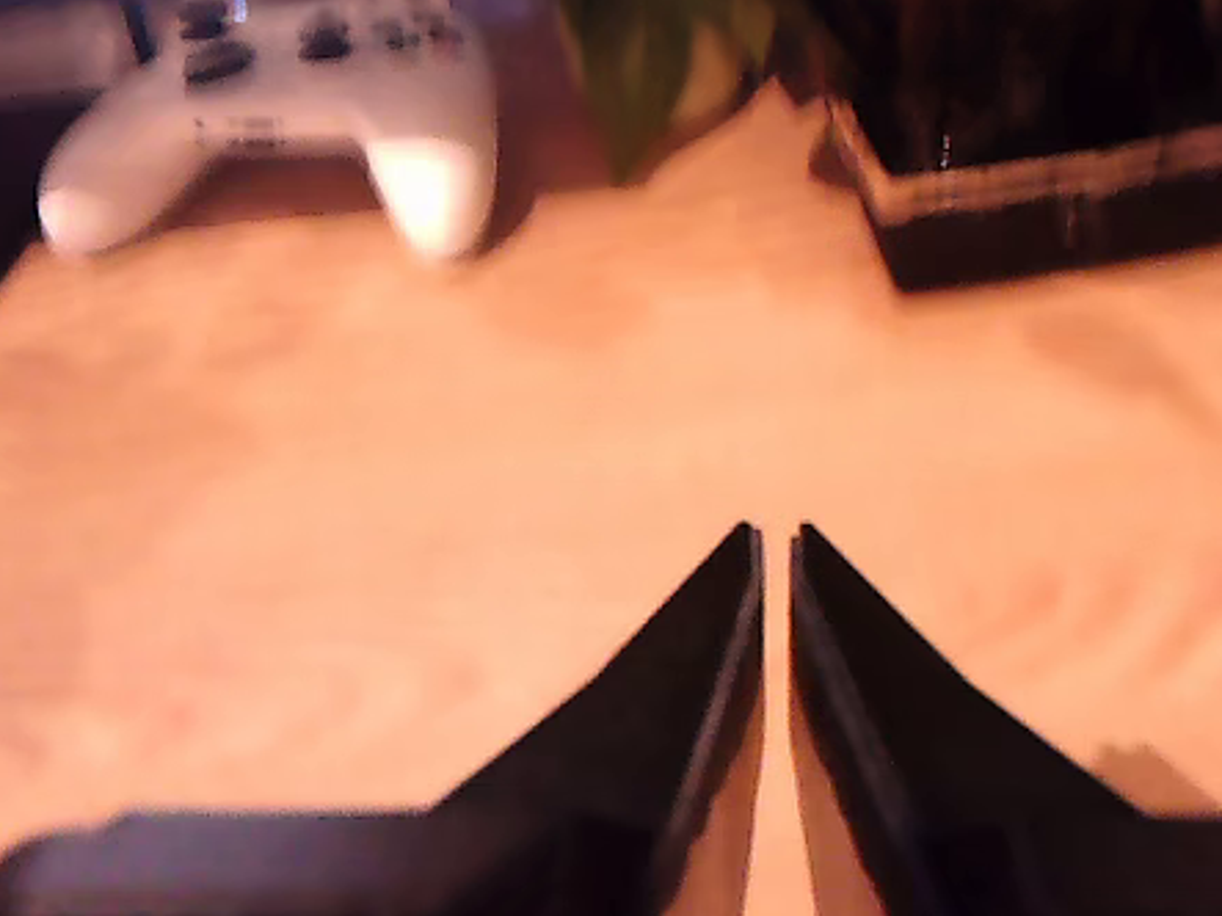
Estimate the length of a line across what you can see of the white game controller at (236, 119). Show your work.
Physical span: about 14.7 cm
Opposite edges: (82, 117), (496, 124)
Span in the image = sqrt((496 - 82)^2 + (124 - 117)^2) = 414 px
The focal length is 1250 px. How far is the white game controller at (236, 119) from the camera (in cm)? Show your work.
Distance = focal length * physical span / span in the image = 1250 * 14.7 / 414 = 44.4 cm
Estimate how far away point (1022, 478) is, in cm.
30.7
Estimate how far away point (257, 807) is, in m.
0.273
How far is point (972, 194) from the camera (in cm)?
33.8
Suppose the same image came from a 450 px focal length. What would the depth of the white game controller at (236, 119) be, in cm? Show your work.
Distance = focal length * physical span / span in the image = 450 * 14.7 / 414 = 16.0 cm
